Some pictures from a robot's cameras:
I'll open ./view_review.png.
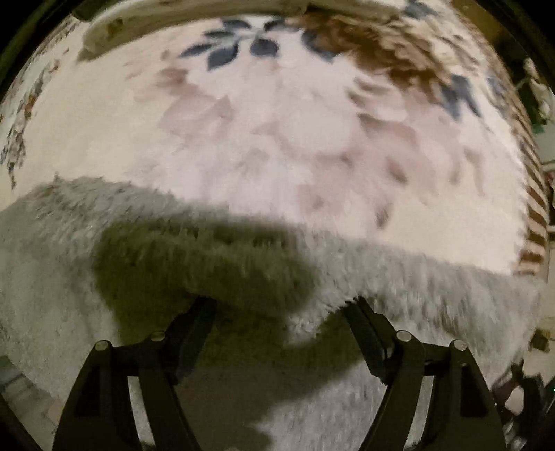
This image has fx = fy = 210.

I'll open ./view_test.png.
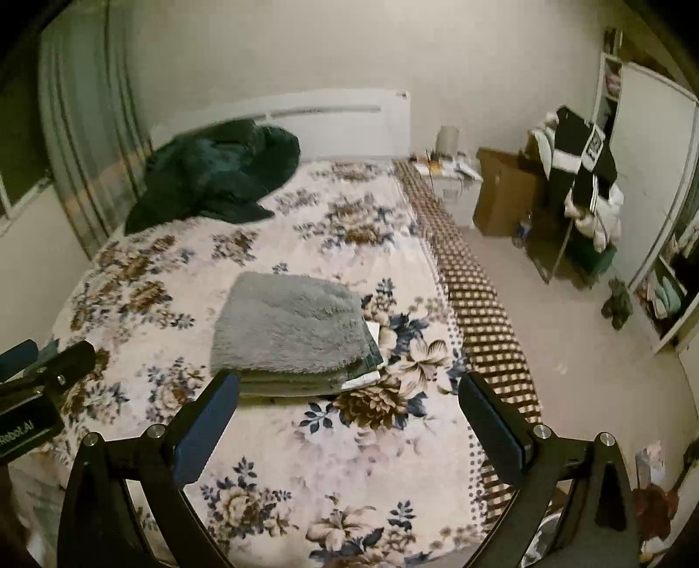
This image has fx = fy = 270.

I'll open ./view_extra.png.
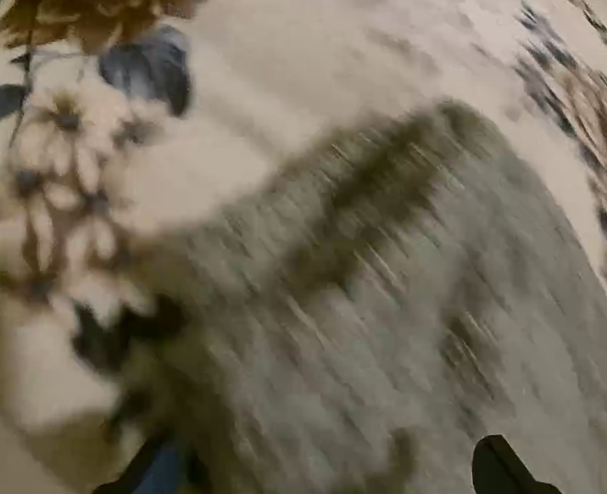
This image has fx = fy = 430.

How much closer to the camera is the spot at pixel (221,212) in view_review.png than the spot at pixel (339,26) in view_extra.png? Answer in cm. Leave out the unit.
10
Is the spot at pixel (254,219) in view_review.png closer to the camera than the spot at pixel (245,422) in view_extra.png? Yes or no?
yes
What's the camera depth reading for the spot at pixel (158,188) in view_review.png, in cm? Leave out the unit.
11
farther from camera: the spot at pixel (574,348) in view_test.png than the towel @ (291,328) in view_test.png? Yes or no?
yes
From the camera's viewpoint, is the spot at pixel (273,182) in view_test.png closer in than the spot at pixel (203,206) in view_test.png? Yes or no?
no
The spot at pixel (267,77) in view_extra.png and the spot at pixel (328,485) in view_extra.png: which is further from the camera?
spot at pixel (267,77) in view_extra.png
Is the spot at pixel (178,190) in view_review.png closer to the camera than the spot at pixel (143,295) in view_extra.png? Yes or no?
yes
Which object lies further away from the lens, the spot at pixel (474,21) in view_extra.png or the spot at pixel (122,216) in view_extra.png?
spot at pixel (474,21) in view_extra.png
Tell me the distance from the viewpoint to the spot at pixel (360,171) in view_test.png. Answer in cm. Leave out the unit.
151
